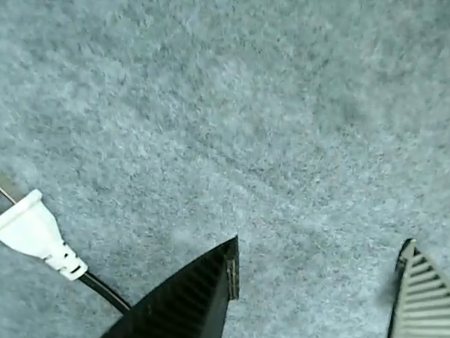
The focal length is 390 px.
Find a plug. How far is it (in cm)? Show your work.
Pixel: (26, 228)
Opposite edges: (21, 252), (44, 205)
Apparent size = sqrt((44 - 21)^2 + (252 - 205)^2) = 52 px
Real size: about 2.0 cm
Depth = focal length * real size / apparent size = 390 * 2.0 / 52 = 15.0 cm
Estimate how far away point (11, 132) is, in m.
0.143
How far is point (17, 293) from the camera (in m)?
0.175
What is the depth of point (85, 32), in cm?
12.8
